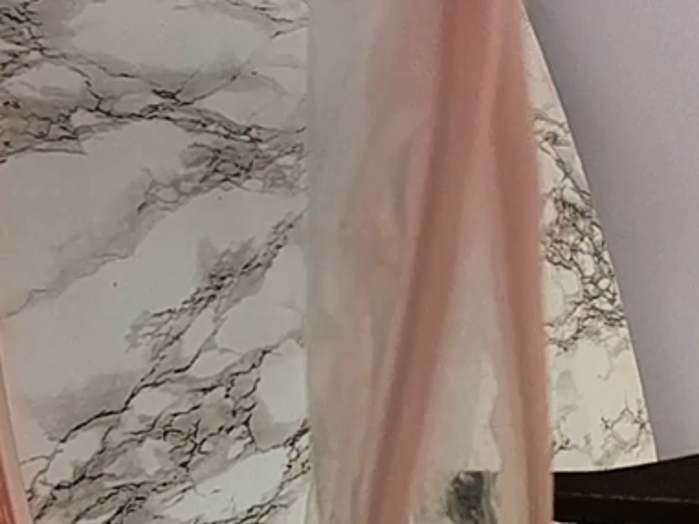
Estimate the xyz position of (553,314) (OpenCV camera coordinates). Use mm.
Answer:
(172, 45, 505)

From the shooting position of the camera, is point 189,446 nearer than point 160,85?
Yes

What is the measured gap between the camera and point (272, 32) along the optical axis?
1.261 feet

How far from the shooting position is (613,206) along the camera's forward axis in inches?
24.10

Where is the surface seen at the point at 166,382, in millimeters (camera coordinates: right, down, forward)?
(-90, 60, 292)

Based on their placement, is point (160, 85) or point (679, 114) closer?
point (160, 85)

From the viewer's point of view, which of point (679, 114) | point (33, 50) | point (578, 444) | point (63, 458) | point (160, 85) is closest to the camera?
point (63, 458)

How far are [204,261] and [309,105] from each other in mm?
131

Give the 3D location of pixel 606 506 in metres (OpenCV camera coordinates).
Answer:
(0.052, 0.051, 0.113)

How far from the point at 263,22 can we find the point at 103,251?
0.189m

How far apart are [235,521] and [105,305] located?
0.127m

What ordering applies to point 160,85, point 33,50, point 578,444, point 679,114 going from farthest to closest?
point 679,114
point 578,444
point 160,85
point 33,50

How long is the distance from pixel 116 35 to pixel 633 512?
0.329 meters

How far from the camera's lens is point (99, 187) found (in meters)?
0.293

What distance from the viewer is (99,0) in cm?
31.1

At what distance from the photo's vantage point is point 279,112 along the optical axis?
0.373 m

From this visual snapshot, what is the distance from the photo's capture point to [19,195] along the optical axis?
0.265m

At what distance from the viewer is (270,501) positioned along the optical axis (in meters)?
0.311

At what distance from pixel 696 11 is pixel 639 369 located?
1.233 feet

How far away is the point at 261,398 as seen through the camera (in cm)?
32.3

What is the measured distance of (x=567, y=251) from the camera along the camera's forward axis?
543 mm

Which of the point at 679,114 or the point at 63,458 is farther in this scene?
the point at 679,114

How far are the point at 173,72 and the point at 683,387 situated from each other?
0.563 metres
